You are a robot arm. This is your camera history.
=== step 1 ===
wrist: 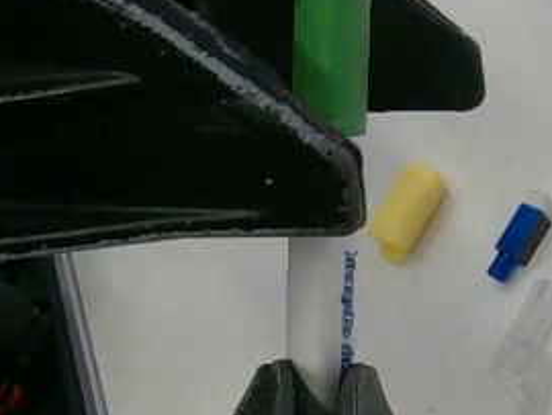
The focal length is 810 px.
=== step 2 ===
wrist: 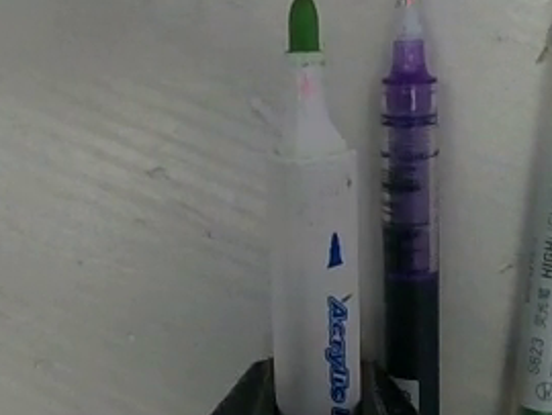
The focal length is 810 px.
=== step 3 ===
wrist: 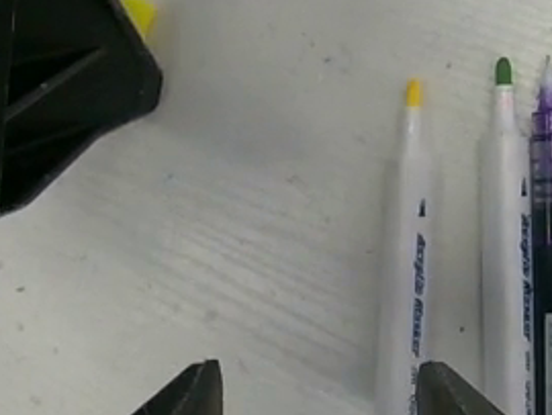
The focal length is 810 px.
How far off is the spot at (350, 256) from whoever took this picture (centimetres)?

22.3

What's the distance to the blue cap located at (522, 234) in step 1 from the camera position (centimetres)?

32.6

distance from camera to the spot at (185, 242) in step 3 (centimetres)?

23.7

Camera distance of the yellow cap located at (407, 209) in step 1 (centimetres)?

36.1

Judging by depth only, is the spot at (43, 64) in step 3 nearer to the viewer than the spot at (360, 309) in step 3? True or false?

true

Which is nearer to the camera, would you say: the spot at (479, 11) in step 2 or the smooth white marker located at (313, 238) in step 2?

smooth white marker located at (313, 238) in step 2

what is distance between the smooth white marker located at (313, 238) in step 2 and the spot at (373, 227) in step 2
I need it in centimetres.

3.3

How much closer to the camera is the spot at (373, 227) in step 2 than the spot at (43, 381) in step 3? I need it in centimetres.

11.2

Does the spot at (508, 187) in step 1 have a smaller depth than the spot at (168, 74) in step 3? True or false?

false

